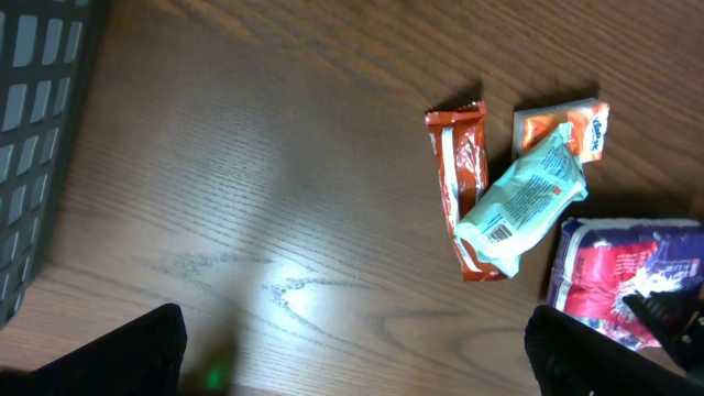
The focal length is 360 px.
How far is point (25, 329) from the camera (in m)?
0.353
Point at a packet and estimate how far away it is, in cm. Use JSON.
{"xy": [512, 218], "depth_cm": 29.0}
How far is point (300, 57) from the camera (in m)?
0.288
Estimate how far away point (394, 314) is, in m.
0.385
